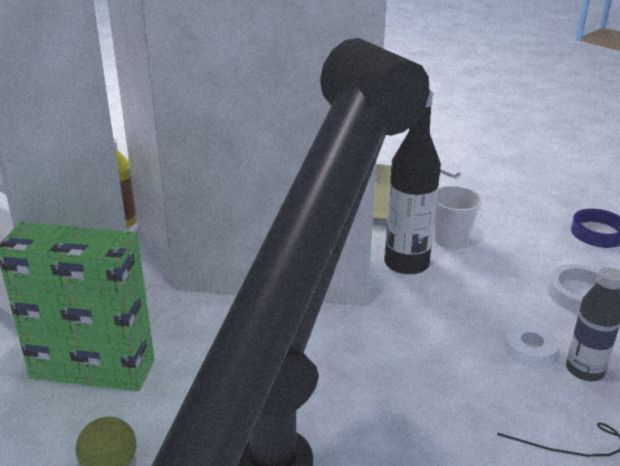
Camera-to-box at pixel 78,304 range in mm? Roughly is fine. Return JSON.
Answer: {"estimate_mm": 882}
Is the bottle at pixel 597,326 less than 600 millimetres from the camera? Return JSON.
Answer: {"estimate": false}
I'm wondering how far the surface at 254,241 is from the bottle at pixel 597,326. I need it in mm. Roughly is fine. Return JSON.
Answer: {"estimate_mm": 485}
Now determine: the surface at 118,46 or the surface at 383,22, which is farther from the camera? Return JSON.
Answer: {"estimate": "surface at 118,46"}
